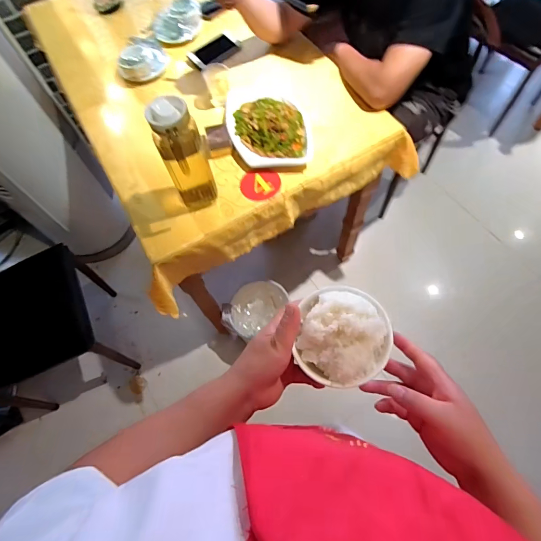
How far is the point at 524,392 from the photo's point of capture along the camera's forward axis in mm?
1436

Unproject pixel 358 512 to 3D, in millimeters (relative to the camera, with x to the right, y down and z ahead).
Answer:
(53, 146, 213)

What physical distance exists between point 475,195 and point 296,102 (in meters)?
1.18

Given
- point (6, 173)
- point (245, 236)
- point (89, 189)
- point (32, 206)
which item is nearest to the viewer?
point (245, 236)

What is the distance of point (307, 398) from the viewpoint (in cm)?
141.7

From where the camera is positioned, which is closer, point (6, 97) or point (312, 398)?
point (6, 97)

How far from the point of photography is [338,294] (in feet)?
1.24

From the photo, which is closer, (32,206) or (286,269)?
(32,206)

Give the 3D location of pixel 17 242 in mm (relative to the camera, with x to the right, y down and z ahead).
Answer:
(-1131, -126, 1572)

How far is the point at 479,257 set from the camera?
153.9 centimetres

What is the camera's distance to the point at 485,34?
1061mm

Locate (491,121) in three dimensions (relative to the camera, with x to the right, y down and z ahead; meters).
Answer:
(1.036, -0.700, 1.650)

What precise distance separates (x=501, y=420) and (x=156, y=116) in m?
1.72

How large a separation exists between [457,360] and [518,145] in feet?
3.32

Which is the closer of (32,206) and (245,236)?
(245,236)

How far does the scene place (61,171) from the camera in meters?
1.17

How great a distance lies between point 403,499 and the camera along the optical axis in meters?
0.23

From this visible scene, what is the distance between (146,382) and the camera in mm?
1324

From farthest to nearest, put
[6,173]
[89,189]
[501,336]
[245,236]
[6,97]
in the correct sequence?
[501,336], [89,189], [6,173], [6,97], [245,236]

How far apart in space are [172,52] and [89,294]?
0.92 meters

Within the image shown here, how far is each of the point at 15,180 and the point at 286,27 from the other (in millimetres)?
931

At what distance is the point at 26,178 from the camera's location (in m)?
1.12

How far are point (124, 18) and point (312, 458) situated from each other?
1412 millimetres
